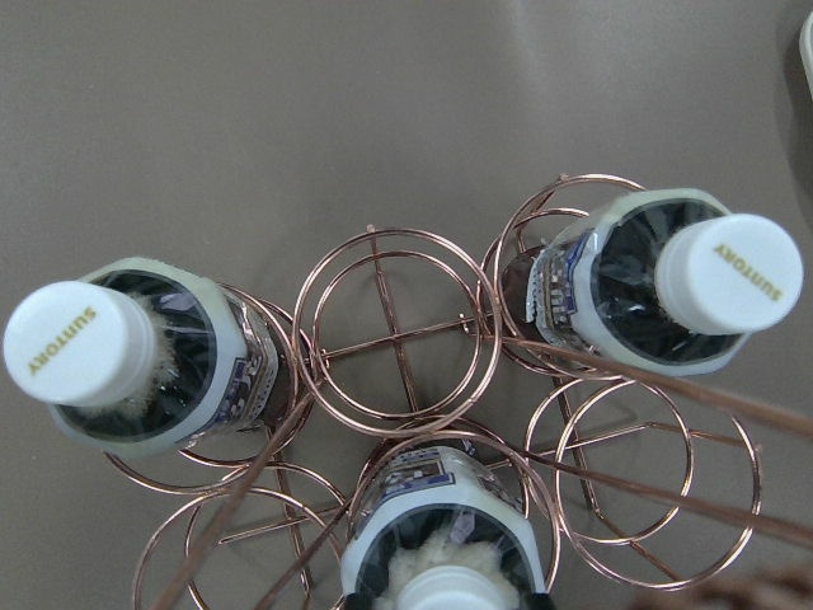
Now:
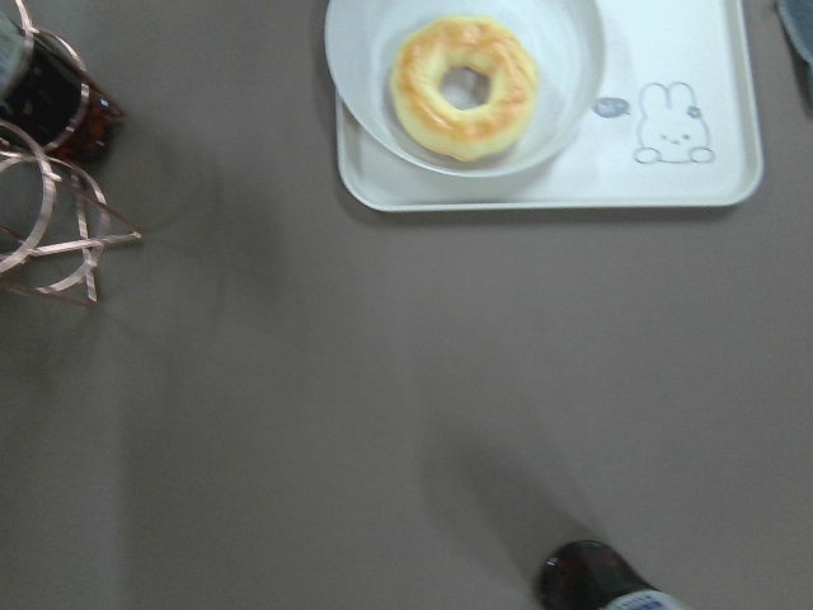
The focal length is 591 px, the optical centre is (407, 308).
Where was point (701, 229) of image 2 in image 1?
out of view
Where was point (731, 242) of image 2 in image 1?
out of view
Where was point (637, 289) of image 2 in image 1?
out of view
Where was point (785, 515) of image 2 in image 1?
out of view
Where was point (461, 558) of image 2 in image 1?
out of view
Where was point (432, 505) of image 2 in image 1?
out of view
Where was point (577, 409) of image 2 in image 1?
out of view
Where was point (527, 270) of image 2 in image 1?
out of view
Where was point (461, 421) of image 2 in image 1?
out of view
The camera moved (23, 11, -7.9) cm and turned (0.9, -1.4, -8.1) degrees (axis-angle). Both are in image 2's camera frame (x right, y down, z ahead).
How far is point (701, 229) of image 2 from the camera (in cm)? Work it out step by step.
Same point in image 1: out of view, so can't triangulate
Depth ≈ 43.3 cm
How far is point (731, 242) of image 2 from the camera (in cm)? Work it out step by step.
Same point in image 1: out of view, so can't triangulate
Depth ≈ 43.3 cm
